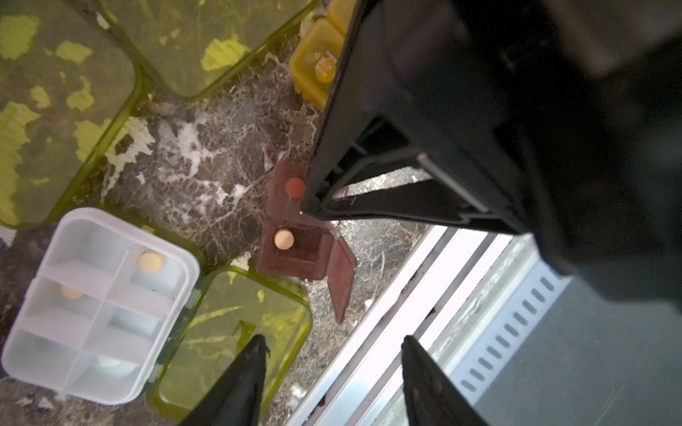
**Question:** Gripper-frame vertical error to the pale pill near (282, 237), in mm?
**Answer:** up 20 millimeters

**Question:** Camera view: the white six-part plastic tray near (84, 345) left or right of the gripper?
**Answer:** left

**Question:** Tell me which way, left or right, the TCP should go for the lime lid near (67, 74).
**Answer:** left

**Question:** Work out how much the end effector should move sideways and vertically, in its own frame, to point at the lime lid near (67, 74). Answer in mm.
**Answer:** left 128 millimeters, then up 92 millimeters

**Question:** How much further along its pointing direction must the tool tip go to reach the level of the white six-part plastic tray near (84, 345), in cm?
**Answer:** approximately 1.6 centimeters

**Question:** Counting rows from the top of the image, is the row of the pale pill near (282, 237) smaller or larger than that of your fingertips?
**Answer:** smaller

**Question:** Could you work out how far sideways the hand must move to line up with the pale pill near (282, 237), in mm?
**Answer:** left 26 millimeters

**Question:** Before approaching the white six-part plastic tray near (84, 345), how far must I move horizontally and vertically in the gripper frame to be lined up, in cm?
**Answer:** left 12.4 centimeters, then down 2.1 centimeters

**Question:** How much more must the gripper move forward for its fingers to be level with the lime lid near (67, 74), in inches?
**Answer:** approximately 2.7 inches

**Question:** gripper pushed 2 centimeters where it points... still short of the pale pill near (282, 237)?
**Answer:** yes

